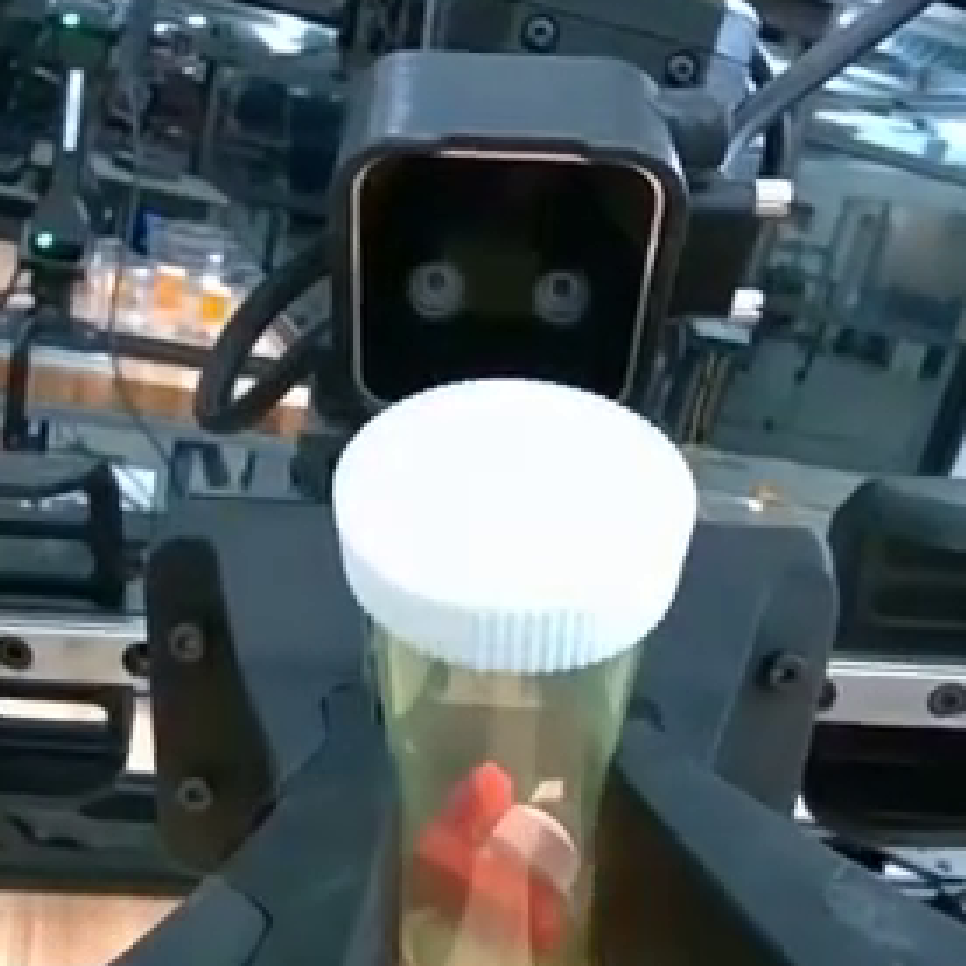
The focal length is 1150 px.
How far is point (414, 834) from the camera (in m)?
0.093
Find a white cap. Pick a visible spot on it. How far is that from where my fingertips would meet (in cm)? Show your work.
Where the fingertips would meet: at (519, 784), depth ~ 10.9 cm
White cap: at (519, 505), depth ~ 8.1 cm
Ahead = object depth - fingertip depth = 8.1 - 10.9 = -2.8 cm
Right of the fingertips ~ -0.3 cm
Down from the fingertips ~ -2.4 cm
Straight-line distance = sqrt(ahead**2 + right**2 + down**2) = sqrt((-2.8)**2 + (-0.3)**2 + (-2.4)**2) = 3.7 cm
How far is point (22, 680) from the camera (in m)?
0.174
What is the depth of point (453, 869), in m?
0.094
